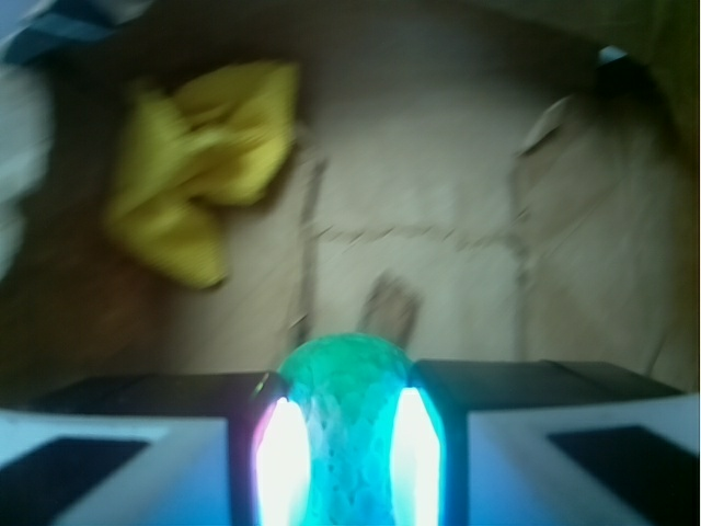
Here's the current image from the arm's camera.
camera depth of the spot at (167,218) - 15 cm
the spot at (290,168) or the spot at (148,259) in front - the spot at (148,259)
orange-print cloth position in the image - not found
